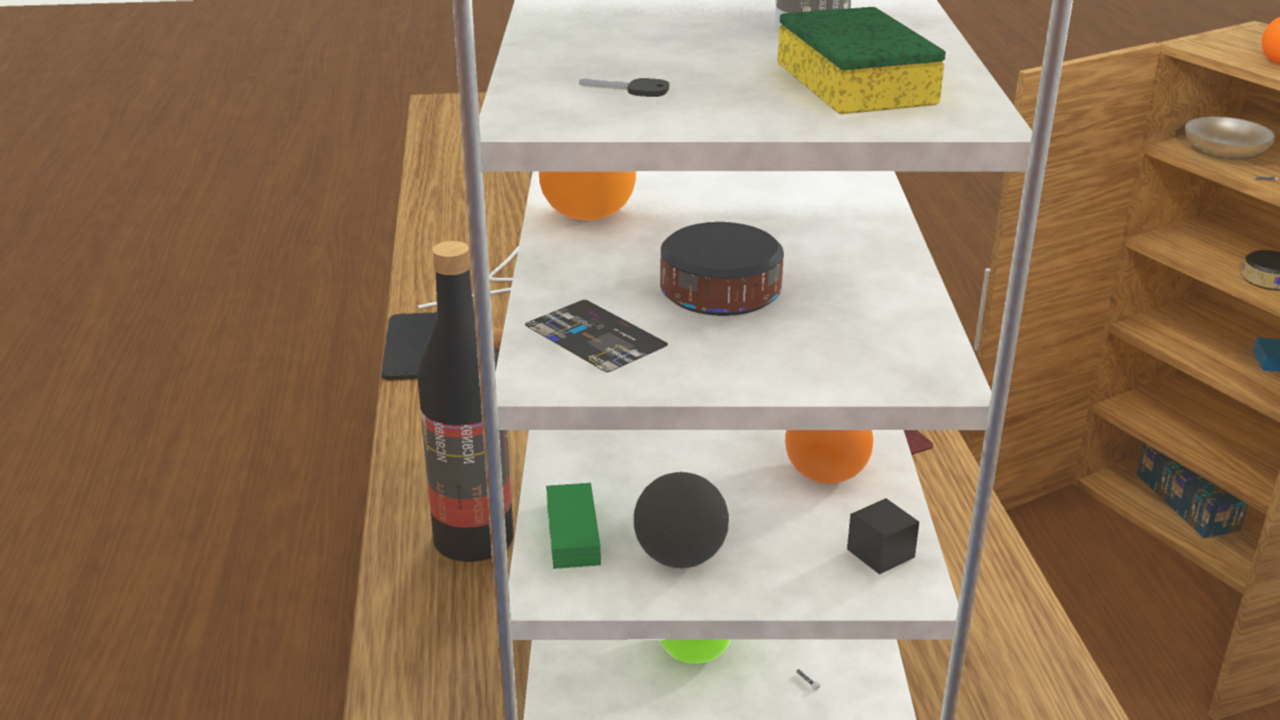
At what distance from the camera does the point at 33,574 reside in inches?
90.80

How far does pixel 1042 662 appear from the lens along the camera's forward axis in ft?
3.631

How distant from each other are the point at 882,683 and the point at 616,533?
0.271 m

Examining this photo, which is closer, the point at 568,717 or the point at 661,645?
the point at 568,717

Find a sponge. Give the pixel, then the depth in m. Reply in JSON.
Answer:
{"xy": [860, 59], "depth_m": 0.732}

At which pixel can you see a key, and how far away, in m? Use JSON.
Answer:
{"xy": [633, 86], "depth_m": 0.778}

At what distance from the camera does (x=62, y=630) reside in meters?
2.182

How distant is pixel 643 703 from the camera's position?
1.042 m

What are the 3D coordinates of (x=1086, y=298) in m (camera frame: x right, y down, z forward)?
(0.778, -0.107, 2.302)

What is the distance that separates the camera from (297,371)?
2.909 metres

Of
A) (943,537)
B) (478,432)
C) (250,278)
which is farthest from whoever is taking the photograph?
(250,278)

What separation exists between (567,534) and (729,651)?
23.8 cm

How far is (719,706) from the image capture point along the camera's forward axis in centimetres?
103.9

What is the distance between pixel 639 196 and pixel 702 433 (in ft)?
0.652

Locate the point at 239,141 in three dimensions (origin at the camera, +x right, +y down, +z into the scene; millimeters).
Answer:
(-1252, -683, 4133)

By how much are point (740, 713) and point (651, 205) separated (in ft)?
1.332

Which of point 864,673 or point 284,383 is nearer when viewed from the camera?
point 864,673

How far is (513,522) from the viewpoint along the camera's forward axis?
1.274m

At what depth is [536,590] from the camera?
90.4cm
